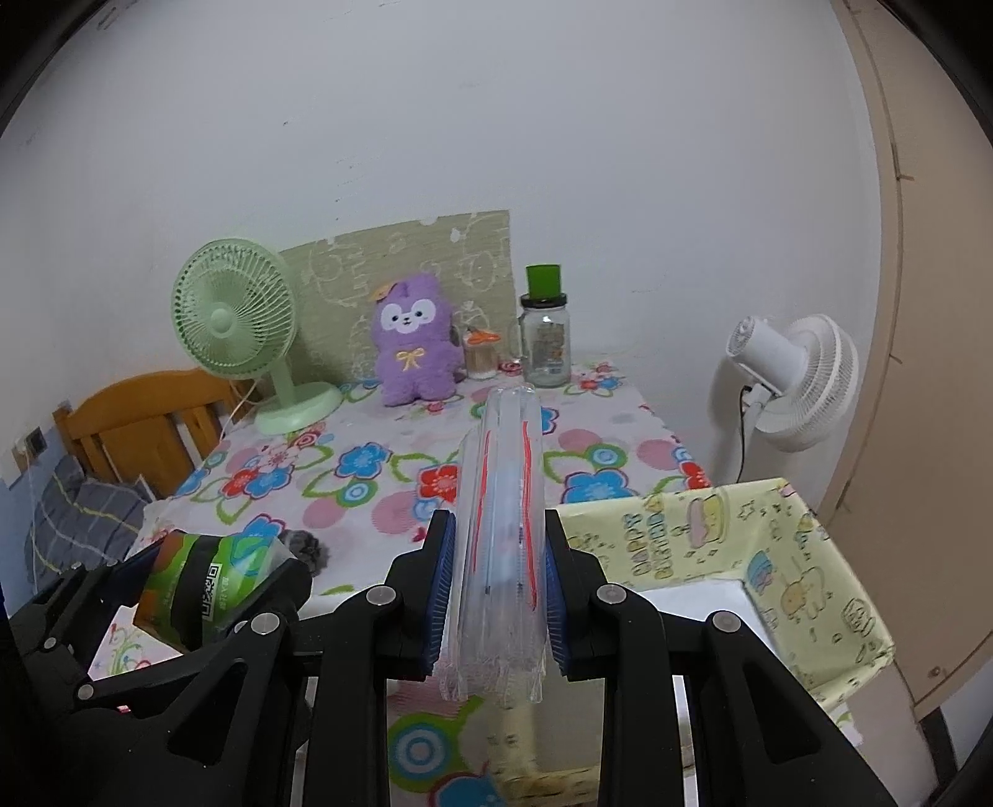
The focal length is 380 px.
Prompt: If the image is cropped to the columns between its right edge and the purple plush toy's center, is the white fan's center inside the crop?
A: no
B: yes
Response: B

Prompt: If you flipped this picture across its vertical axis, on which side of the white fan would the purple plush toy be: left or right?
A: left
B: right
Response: B

